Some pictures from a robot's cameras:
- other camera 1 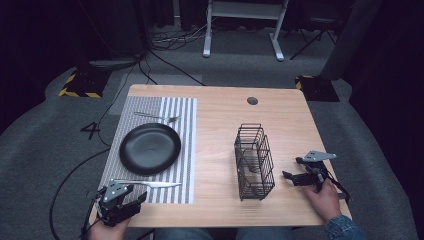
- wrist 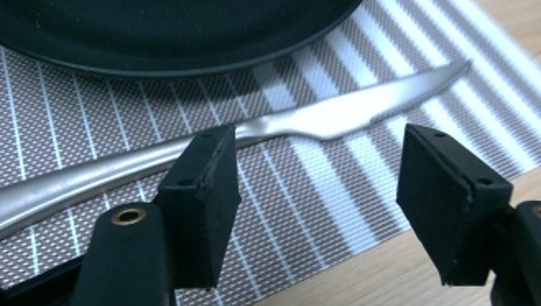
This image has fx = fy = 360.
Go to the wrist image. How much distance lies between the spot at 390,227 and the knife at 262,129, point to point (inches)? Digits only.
2.5
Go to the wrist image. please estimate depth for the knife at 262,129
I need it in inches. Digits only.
5.9
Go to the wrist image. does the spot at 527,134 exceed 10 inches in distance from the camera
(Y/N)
N
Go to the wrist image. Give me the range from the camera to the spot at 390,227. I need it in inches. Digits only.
5.2
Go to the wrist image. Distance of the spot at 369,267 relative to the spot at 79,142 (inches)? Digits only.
4.8
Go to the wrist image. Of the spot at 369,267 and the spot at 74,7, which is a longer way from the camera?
spot at 74,7
